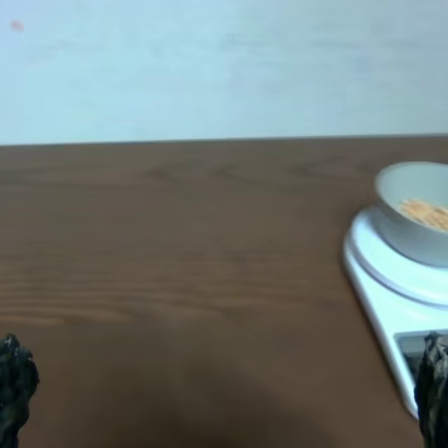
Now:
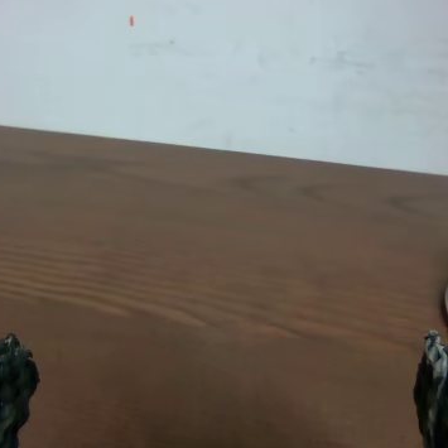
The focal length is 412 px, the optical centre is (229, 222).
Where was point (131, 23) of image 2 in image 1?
[15, 26]
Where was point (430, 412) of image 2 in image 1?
on the gripper
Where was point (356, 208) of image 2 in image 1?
[266, 182]
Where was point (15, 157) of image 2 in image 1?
out of view
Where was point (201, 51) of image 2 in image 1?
[94, 47]
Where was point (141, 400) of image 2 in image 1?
[83, 399]
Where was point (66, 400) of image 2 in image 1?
hidden
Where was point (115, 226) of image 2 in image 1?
[36, 238]
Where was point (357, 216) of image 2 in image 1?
[267, 189]
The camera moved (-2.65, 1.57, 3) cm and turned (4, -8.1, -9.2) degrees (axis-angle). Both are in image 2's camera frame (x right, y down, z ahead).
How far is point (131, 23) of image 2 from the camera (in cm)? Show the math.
In image 1: (15, 26)
Lens distortion: small
With the camera's turn undone = (15, 26) rotated by (-4, 8.1, 9.2) degrees = (118, 45)
Shift in y = 45 − 23 = 22 px
Pixels from centre = 45 − 222 = -177 px
Depth = (focal length × move down − pixels from centre × move ahead) / shift = (412 × 1.57 − (-177) × 3) / 22 = (646.84 − (-531)) / 22 = 1177.84 / 22 = 53.5 cm
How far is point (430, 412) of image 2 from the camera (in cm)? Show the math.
In image 1: it moves with the camera, so can't triangulate
Depth by eye ≈ 9.4 cm
